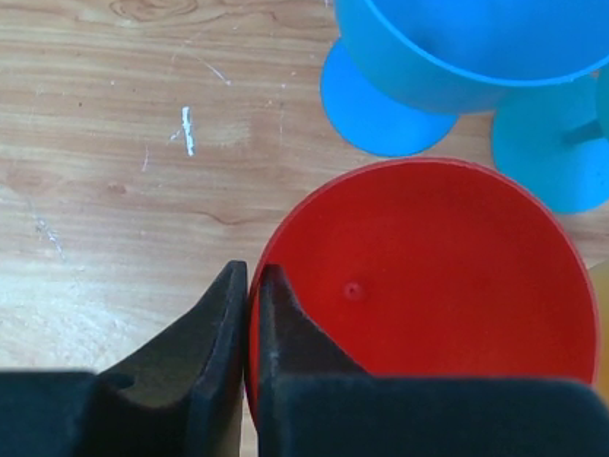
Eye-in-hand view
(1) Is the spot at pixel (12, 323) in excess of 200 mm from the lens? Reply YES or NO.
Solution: YES
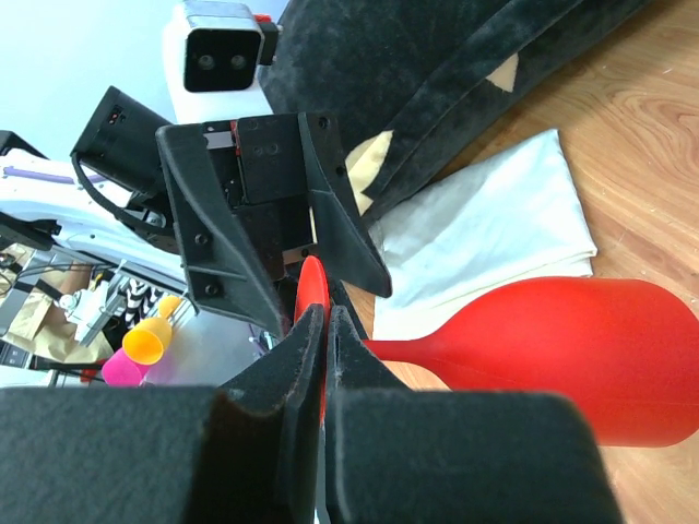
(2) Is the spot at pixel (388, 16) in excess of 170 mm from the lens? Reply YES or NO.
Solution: YES
